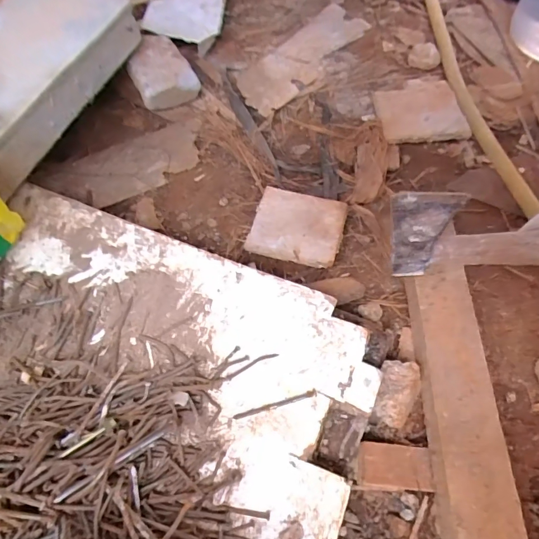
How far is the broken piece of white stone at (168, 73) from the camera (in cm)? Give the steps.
Endpoints: (143, 36), (179, 105)
Actual size ≈ 10.8 cm
Apparent size = √((179 - 143)² + (105 - 36)²) = 78 px
Focal length ≈ 400 px
Depth = focal length · actual size / apparent size = 400 · 10.8 / 78 = 55.4 cm
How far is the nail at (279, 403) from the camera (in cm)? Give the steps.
Endpoints: (232, 417), (316, 392)
Actual size ≈ 7.7 cm
Apparent size = √((316 - 232)² + (417 - 392)²) = 88 px
Depth = focal length · actual size / apparent size = 400 · 7.7 / 88 = 35.0 cm
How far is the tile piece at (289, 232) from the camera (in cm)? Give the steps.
Endpoints: (253, 219), (342, 239)
Actual size ≈ 11.1 cm
Apparent size = √((342 - 253)² + (239 - 219)²) = 91 px
Depth = focal length · actual size / apparent size = 400 · 11.1 / 91 = 48.8 cm
